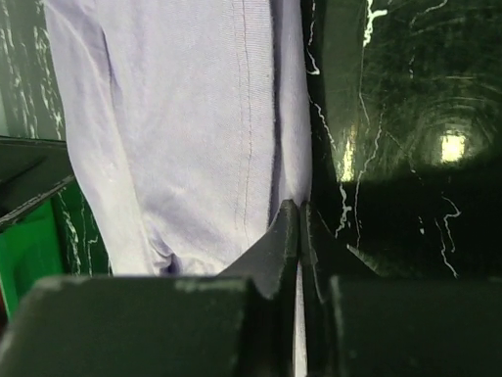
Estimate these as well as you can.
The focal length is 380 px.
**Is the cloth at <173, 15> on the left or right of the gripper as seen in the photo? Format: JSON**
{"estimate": "left"}

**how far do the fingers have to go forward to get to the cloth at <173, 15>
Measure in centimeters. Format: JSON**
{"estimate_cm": 8.2}

